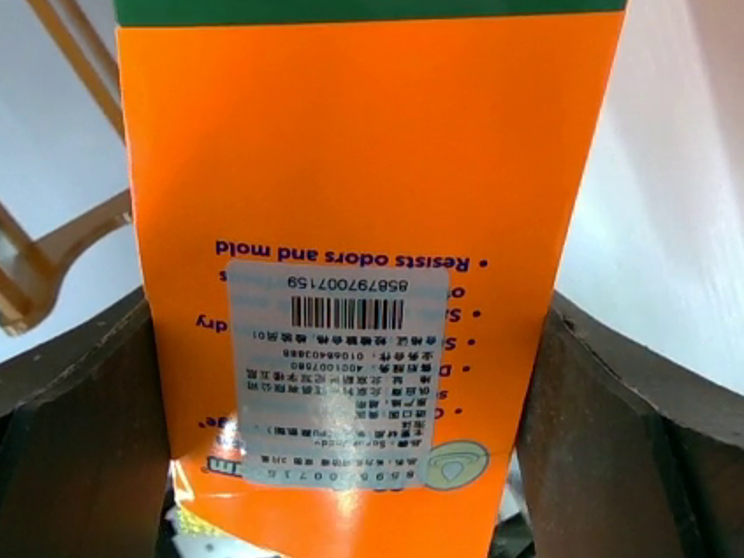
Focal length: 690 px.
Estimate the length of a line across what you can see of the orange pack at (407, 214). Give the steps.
Actual size: about 6.0 cm
Edges: (130, 149), (560, 250)
Apparent size = sqrt((560 - 130)^2 + (250 - 149)^2) = 442 px
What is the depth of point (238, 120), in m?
0.086
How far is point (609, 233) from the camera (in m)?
0.252
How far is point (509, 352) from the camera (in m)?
0.106
